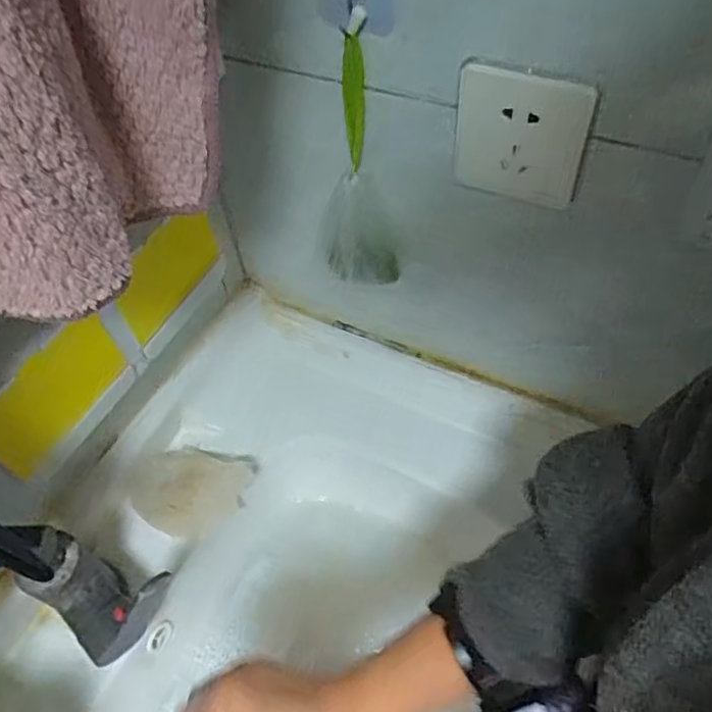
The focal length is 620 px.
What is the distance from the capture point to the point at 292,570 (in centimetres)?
63.6

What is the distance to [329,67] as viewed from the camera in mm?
442

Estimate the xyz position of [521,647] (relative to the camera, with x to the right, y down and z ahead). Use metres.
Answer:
(0.094, 0.165, 0.348)

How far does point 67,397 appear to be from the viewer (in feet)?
1.555

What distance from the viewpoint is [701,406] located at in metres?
0.278

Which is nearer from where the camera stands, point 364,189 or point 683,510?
point 683,510

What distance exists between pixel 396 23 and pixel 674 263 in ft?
0.831

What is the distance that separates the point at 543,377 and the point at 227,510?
336mm

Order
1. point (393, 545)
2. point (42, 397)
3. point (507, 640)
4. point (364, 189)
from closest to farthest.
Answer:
point (507, 640) < point (42, 397) < point (364, 189) < point (393, 545)

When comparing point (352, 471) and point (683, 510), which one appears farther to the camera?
point (352, 471)

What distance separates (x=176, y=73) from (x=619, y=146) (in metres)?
0.268

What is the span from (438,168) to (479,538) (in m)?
0.349

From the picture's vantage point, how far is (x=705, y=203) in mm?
388

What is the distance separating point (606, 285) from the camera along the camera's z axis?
19.17 inches

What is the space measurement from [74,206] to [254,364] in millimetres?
469

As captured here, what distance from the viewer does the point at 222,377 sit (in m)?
0.694

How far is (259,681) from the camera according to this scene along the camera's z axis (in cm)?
36.7

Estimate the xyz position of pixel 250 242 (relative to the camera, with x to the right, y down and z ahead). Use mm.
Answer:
(-119, -128, 693)

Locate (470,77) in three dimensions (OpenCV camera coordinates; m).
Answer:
(0.073, -0.179, 0.396)

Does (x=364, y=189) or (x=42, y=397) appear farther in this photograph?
(x=364, y=189)

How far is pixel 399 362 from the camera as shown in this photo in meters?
0.692

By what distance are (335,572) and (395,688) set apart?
28.4 centimetres

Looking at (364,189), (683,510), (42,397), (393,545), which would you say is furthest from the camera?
(393,545)
